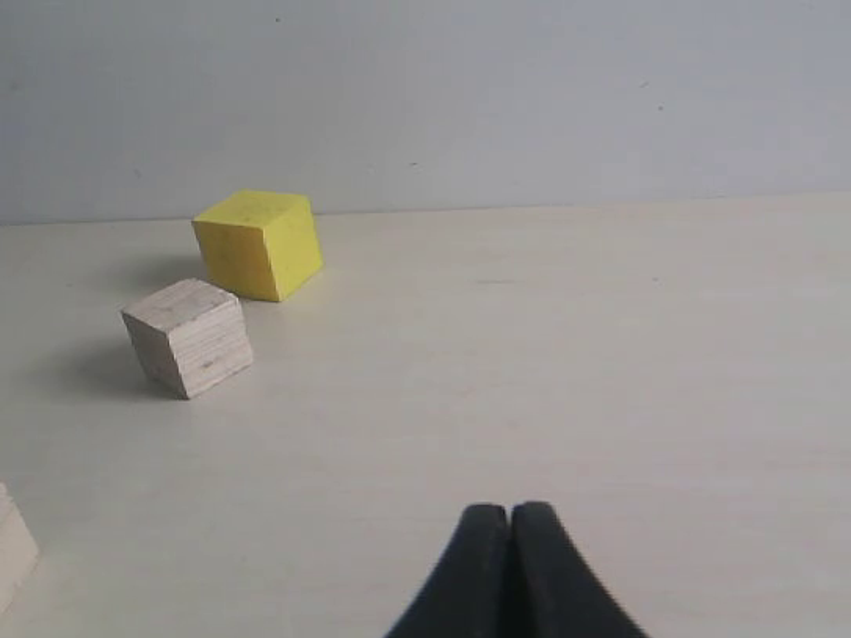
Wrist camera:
**Question:** Need to know: does aligning with the large pale wood cube at (185, 329) require a leftward move of the jaws? Reply YES or NO.
**Answer:** YES

**Question:** Please estimate how far the large pale wood cube at (185, 329) lies ahead of the gripper tips along its pointing axis.
**Answer:** about 332 mm

